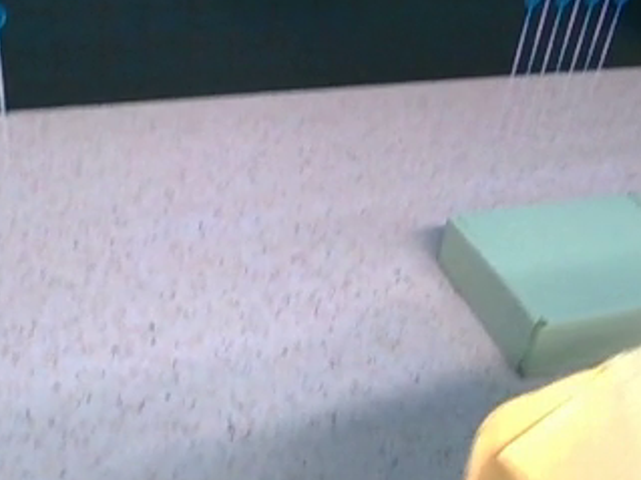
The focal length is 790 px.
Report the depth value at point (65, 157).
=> Maybe 0.591 m.
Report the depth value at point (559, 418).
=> Maybe 0.248 m.
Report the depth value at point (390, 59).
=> Maybe 0.741 m.
